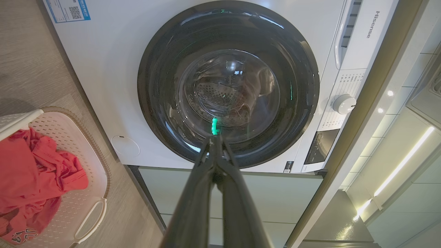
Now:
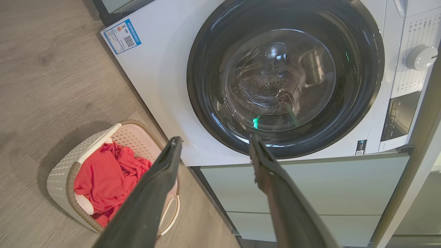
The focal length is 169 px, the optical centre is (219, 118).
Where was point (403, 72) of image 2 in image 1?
[330, 113]
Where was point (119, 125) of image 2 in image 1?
[40, 112]
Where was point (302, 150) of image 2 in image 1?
[241, 162]
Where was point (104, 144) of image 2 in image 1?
[17, 130]
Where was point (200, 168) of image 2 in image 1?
[138, 167]
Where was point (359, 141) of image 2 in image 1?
[287, 161]
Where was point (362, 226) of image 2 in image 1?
[280, 232]
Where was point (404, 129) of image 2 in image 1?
[324, 156]
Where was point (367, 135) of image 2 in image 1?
[294, 157]
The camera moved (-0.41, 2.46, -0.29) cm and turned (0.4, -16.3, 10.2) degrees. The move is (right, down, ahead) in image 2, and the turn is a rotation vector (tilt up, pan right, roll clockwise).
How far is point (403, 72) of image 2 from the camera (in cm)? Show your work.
Same point in image 1: (330, 113)
Lens distortion: too large to triangulate
Depth ≈ 35.9 cm
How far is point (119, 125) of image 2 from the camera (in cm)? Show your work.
Same point in image 1: (40, 112)
Lens distortion: too large to triangulate
Depth ≈ 36.7 cm
